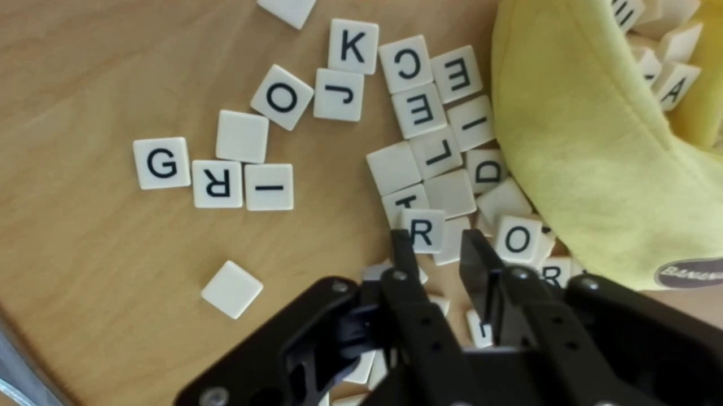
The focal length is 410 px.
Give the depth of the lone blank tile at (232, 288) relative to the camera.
17.6 cm
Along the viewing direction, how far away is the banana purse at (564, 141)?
14.9 cm
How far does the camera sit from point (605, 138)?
14.1 cm
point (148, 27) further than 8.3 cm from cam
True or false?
true
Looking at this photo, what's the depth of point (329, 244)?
18.0 cm
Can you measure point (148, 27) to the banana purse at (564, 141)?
15.9 cm
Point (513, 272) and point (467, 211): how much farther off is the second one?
5.4 cm
